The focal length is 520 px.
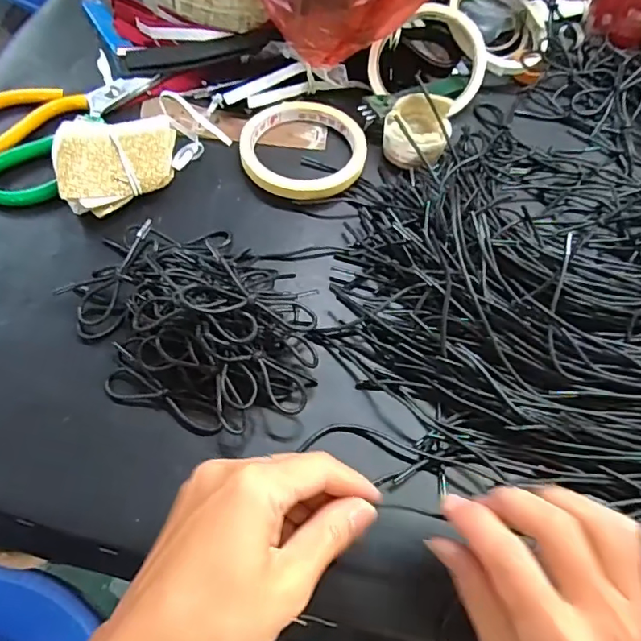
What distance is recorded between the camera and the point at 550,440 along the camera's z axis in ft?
0.99

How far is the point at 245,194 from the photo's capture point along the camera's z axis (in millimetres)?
386

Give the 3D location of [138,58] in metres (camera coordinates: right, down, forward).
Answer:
(-0.145, -0.210, 0.420)

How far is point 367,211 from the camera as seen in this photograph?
1.219 feet

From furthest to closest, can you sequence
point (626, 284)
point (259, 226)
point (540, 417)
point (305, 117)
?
point (305, 117) → point (259, 226) → point (626, 284) → point (540, 417)

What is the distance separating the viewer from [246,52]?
0.43 meters

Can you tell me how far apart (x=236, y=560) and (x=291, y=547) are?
2.9 cm

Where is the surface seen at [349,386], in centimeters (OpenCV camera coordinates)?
(1.8, 4.1, 32.8)

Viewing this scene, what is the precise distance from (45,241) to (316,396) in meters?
0.22

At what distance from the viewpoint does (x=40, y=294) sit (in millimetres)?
344

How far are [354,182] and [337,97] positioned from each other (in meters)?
0.10

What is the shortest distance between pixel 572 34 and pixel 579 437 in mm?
365

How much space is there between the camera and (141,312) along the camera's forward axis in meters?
0.30

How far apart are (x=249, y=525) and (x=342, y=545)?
5.3cm

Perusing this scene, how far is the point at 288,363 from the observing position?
323 millimetres

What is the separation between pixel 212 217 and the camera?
37.4cm

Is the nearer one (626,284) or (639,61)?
(626,284)

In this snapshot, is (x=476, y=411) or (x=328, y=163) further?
(x=328, y=163)

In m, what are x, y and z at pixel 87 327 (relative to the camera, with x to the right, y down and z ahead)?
(-0.143, 0.004, 0.323)

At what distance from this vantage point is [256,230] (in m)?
0.37

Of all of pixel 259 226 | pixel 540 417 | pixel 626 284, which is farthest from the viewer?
pixel 259 226

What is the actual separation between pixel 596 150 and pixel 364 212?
0.679 ft
